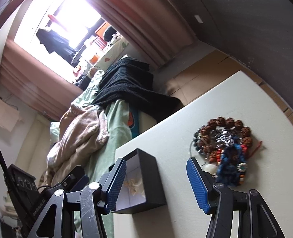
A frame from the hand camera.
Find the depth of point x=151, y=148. The depth is 0.30 m.
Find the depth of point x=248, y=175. The depth is 0.13 m.
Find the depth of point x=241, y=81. The depth is 0.21 m.
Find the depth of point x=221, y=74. The depth is 0.81 m.
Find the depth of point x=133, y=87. The depth is 0.77 m.
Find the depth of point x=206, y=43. The depth is 1.14 m.
